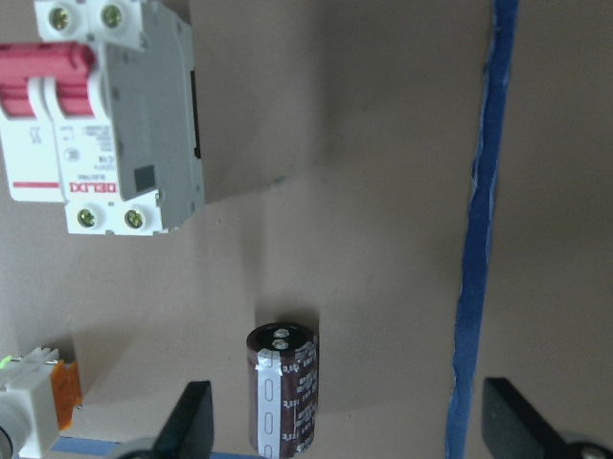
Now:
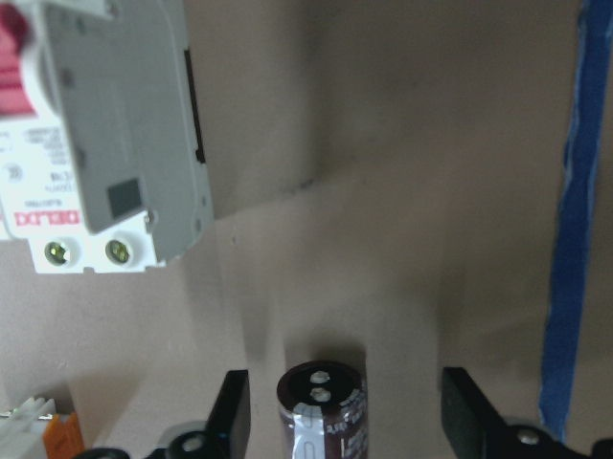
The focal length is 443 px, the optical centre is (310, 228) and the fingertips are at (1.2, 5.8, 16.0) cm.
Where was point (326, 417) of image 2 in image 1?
[283, 359]
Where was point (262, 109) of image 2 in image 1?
[248, 120]
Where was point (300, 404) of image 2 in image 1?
[264, 349]
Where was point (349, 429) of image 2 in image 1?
[300, 371]
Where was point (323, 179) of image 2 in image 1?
[292, 177]
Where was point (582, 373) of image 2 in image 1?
[485, 342]
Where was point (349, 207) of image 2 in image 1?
[311, 200]
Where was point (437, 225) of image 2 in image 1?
[378, 217]
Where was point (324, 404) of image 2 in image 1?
[282, 350]
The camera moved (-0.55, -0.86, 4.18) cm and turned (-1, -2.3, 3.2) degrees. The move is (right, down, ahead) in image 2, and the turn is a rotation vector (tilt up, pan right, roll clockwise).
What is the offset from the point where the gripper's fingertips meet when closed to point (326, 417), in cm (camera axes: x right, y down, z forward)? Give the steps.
In image 1: (283, 359)
Lens distortion: small
Corrected for the turn = (283, 359) rotated by (1, 2.3, -3.2) degrees = (308, 351)
Parallax in y = 351 - 417 = -66 px
Pixels from centre = 351 - 228 = 123 px
Depth = (focal length * move down - pixels from centre * move ahead) / parallax = (443 * (-0.86) - 123 * 4.18) / (-66) = (-380.98 - 514.14) / (-66) = -895.12 / (-66) = 13.6 cm
Right of the camera = (x - centre x) * depth / focal length = (326 - 310) * 13.6 / 443 = 0.5 cm
Down from the camera = (y - centre y) * depth / focal length = (417 - 228) * 13.6 / 443 = 5.8 cm
Offset = (right, down, depth) - fingertips = (0.5, 5.8, 13.6) - (1.2, 5.8, 16.0) = (-0.7, 0.0, -2.4) cm
Between the fingers? yes
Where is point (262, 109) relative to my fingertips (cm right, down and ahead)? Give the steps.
In image 1: (248, 120)
Lens distortion: small
Corrected for the turn = (248, 120) rotated by (1, 2.3, -3.2) degrees = (260, 115)
Parallax in y = 115 - 109 = 6 px, too small to triangulate
Estimated depth ~ 14.1 cm
Right of the camera = (x - centre x) * depth / focal length = (262 - 310) * 14.1 / 443 = -1.5 cm
Down from the camera = (y - centre y) * depth / focal length = (109 - 228) * 14.1 / 443 = -3.8 cm
Offset = (right, down, depth) - fingertips = (-1.5, -3.8, 14.1) - (1.2, 5.8, 16.0) = (-2.7, -9.6, -1.9) cm
Between the fingers? no
